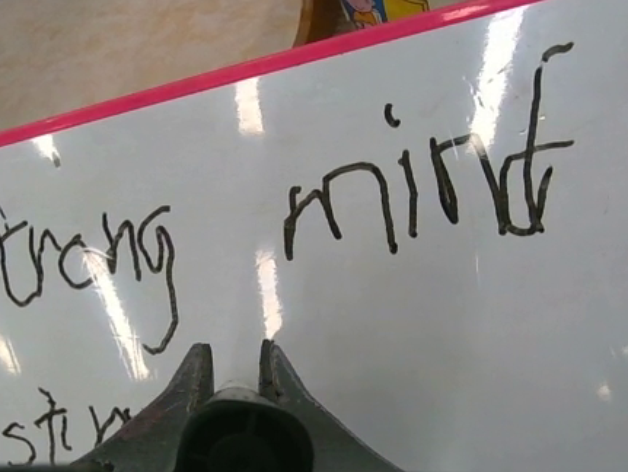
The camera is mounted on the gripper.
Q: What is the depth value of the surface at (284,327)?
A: 7.9 inches.
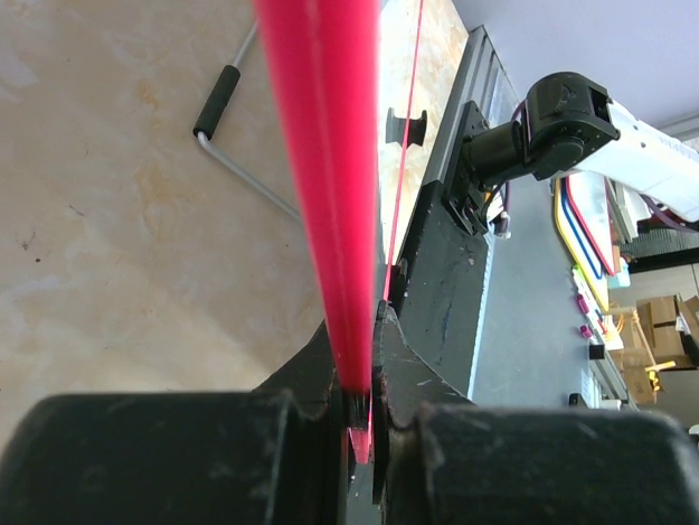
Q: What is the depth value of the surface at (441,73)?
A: 20.6 inches.
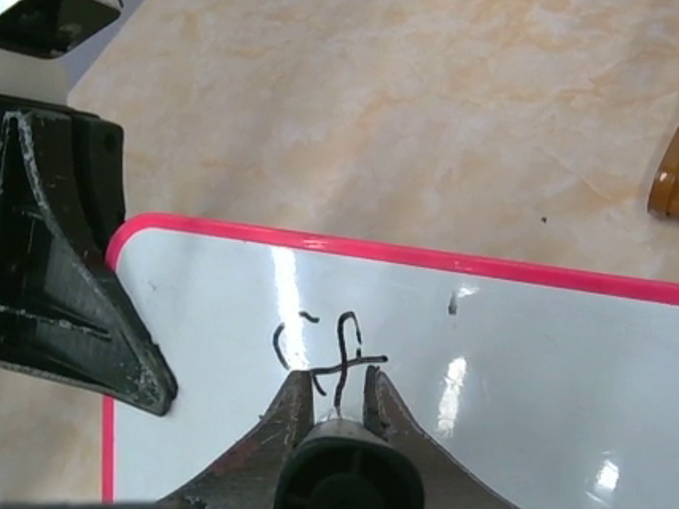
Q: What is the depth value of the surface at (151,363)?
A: 9.5 inches.
